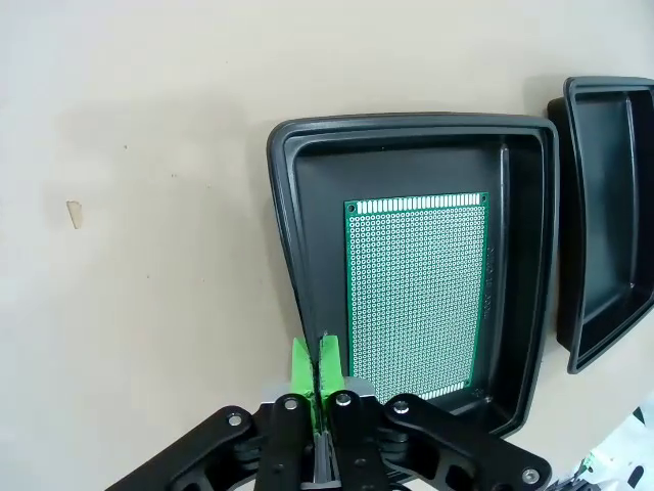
Along the camera's viewing axis, pixel (434, 231) is 168 millimeters out.
The depth of pixel (473, 37) is 159 millimeters.
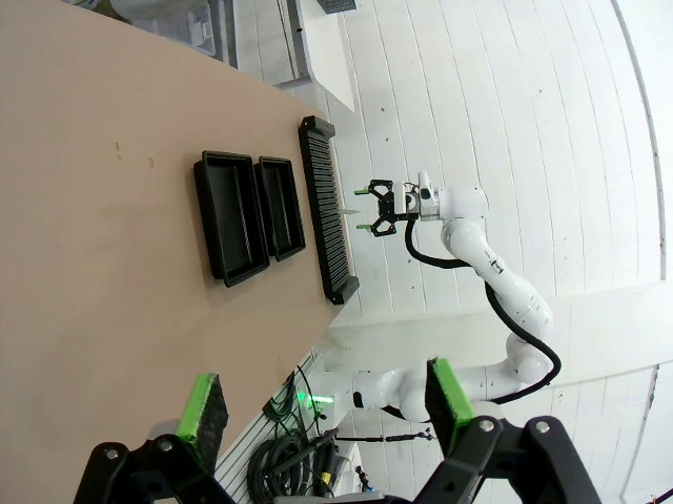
Along the camera's viewing axis, pixel (612, 114) is 1651 millimeters out.
The depth of pixel (130, 236) is 378 millimeters.
